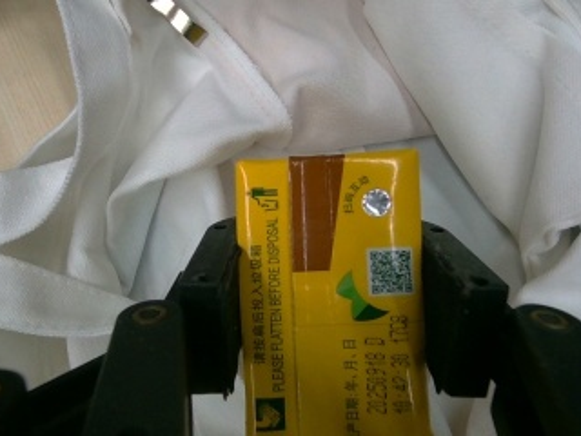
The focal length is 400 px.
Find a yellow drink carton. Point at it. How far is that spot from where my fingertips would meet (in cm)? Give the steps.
Where the fingertips would meet: pixel (315, 241), depth ≈ 11.2 cm
Yellow drink carton: pixel (327, 273), depth ≈ 7.0 cm
Ahead = object depth - fingertip depth = 7.0 - 11.2 = -4.2 cm
Right of the fingertips ≈ -0.1 cm
Down from the fingertips ≈ 0.3 cm
Distance = sqrt(ahead^2 + right^2 + down^2) = sqrt((-4.2)^2 + (-0.1)^2 + 0.3^2) = 4.2 cm
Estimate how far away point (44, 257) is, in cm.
14.5
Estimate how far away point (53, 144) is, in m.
0.143
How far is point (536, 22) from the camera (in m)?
0.164
